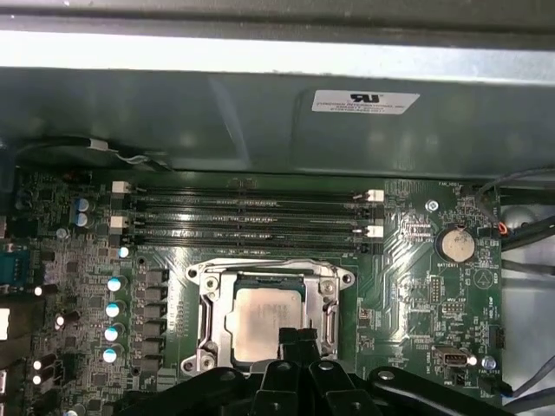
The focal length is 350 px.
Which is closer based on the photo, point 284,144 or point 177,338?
point 284,144

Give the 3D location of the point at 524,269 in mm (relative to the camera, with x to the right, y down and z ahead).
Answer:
(164, 38, 224)

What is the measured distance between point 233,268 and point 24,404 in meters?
0.149

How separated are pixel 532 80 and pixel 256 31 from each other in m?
0.054

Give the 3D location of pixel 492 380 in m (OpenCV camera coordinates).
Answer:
(0.130, 0.101, 0.205)

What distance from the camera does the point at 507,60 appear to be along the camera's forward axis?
66 millimetres

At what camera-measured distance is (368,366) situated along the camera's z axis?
0.677ft

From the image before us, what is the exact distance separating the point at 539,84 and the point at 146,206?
0.194 m

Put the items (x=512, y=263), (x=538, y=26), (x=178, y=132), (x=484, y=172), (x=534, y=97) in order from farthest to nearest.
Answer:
(x=512, y=263) → (x=484, y=172) → (x=178, y=132) → (x=534, y=97) → (x=538, y=26)

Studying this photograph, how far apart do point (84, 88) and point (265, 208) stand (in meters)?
0.123

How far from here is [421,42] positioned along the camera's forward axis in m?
0.066

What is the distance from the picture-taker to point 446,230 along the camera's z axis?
20.9cm

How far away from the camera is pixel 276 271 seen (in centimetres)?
20.8

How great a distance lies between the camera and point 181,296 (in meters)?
0.208

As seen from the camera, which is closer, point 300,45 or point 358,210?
point 300,45

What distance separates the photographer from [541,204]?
229mm

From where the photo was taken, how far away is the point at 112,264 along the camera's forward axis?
8.27 inches
